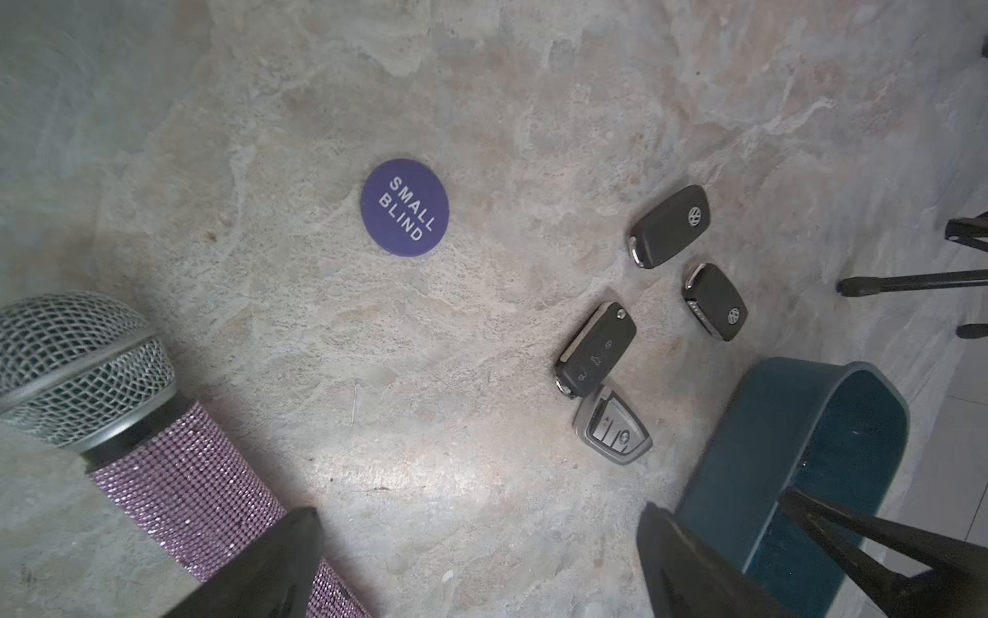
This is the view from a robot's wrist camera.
Determine whether the black car key located at (x=677, y=220) is narrower than 2.1 cm. Reply YES or NO.
=> NO
Estimate how far from the lens the black car key located at (x=677, y=220) is. A rough figure will do.
=> 24 cm
Measure the black car key located at (x=677, y=220) for me, longest side. A rough figure will do.
=> 7 cm
